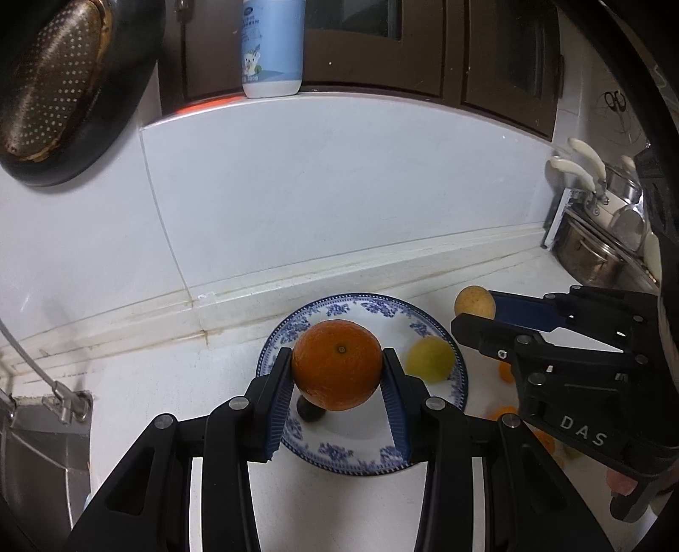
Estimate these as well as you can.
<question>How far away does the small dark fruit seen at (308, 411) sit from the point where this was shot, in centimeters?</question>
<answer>21.3 centimeters.</answer>
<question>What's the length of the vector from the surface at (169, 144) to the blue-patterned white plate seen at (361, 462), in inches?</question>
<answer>12.5 inches.</answer>
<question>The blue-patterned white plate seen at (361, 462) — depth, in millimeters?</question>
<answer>182 millimeters.</answer>
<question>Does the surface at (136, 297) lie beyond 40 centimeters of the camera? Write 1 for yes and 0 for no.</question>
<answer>0</answer>
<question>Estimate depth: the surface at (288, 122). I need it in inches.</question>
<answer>7.8 inches.</answer>
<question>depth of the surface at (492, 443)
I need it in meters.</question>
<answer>0.061 meters.</answer>
